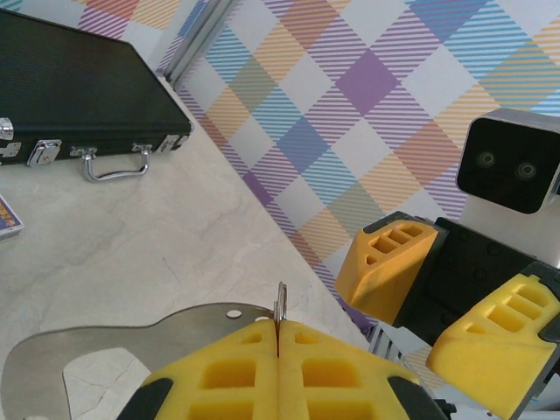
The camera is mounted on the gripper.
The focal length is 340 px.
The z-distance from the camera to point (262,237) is 63.5 centimetres.
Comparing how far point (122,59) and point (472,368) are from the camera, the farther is point (122,59).
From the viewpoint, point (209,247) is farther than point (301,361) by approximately 45.2 centimetres.
